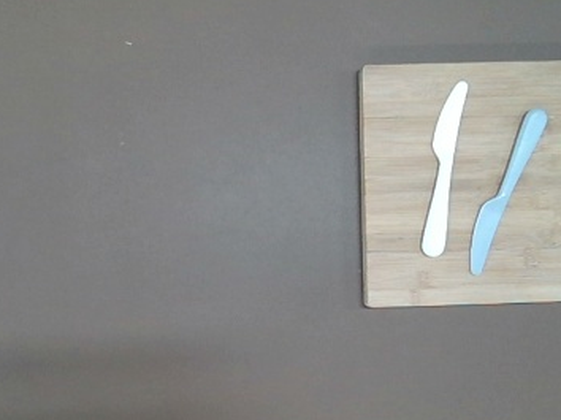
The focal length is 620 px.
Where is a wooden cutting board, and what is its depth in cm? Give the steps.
Pixel: (553, 251)
Opposite edges: (523, 61), (529, 301)
Size in the image = √((529 - 523)² + (301 - 61)²) = 240 px
Actual size ≈ 23.7 cm
Distance = focal length · actual size / size in the image = 620 · 23.7 / 240 = 61.2 cm
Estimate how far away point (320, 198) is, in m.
0.618
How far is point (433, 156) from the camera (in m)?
0.603
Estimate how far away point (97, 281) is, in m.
0.617
